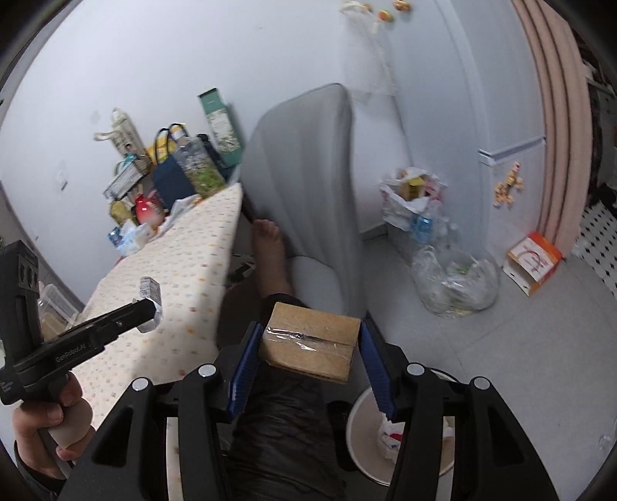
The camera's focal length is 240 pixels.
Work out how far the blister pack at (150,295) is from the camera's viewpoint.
~170 millimeters
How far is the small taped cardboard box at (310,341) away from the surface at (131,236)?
~745 millimeters
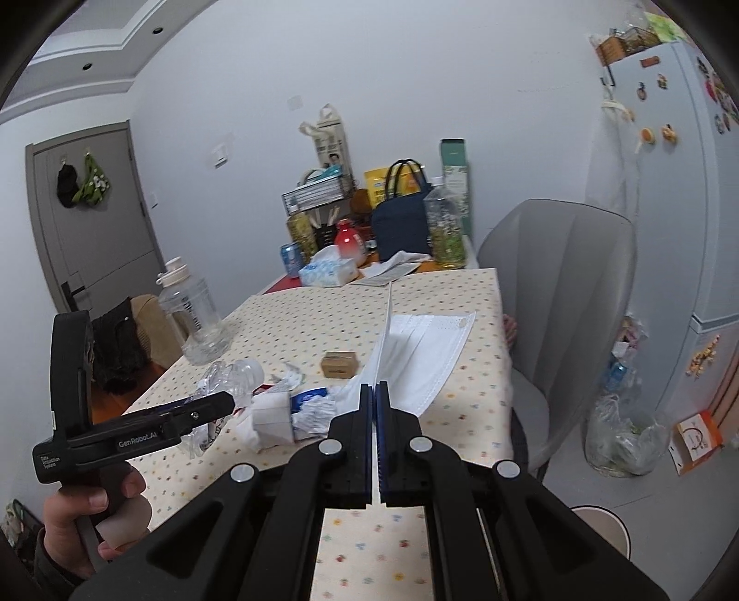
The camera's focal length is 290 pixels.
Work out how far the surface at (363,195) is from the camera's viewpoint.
~1024 millimeters
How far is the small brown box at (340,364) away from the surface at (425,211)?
~506 millimeters
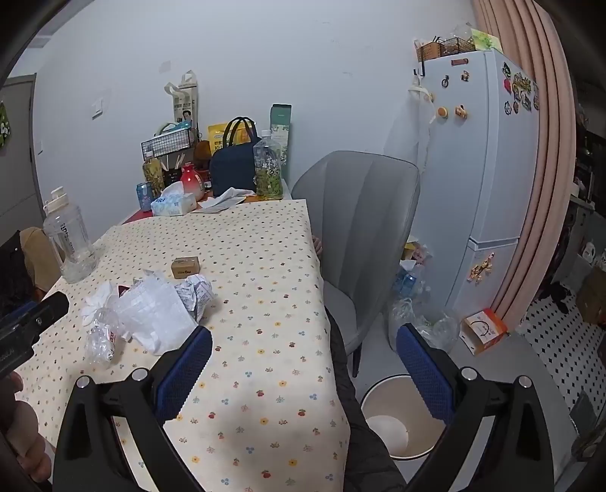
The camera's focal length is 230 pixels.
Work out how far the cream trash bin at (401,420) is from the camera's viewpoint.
~564 millimeters
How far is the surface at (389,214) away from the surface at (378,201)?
~77 millimeters
